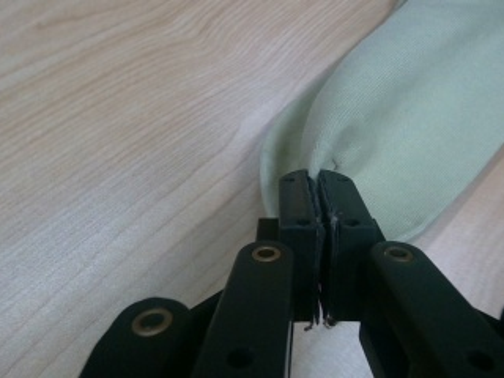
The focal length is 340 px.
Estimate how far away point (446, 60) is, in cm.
15.5
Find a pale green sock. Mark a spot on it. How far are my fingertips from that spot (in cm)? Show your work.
Where the fingertips would meet: pixel (309, 212), depth ≈ 11.4 cm
Pale green sock: pixel (403, 122), depth ≈ 14.3 cm
Forward = object depth − fingertip depth = 14.3 − 11.4 = 2.9 cm
Right of the fingertips ≈ 4.2 cm
Down from the fingertips ≈ -3.6 cm
Straight-line distance = √(forward² + right² + down²) = √(2.9² + 4.2² + (-3.6)²) = 6.2 cm
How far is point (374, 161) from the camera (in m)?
0.136
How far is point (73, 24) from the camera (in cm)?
15.6
